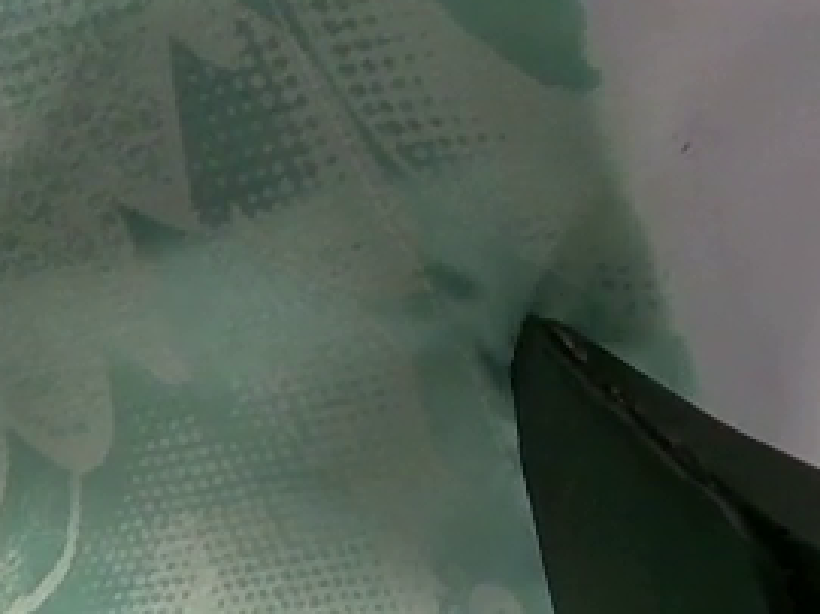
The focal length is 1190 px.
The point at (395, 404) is 0 centimetres above the table.
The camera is 13 centimetres above the table.
